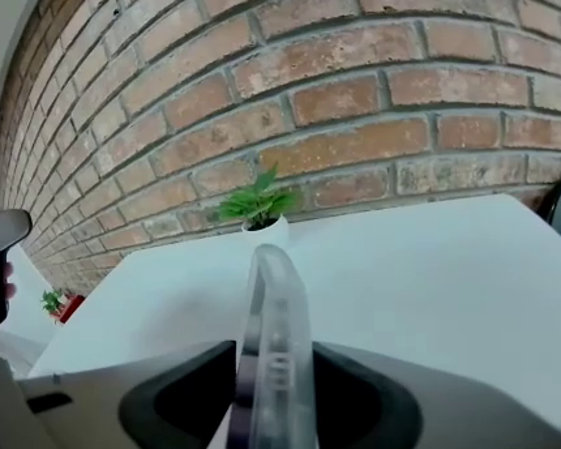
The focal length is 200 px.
Q1. Hey, which is nearer the camera, the surface at <321, 97> or the surface at <195, 146>?
A1. surface at <321, 97>

Q2. Tell which is farther away: the surface at <123, 174> or the surface at <93, 326>.
A2. surface at <123, 174>

Q3. which one is more distant the surface at <128, 122> or the surface at <195, 72>
A3. surface at <128, 122>

Q4. The surface at <303, 110> — depth? I need it in metres. Digits only.
A4. 0.231

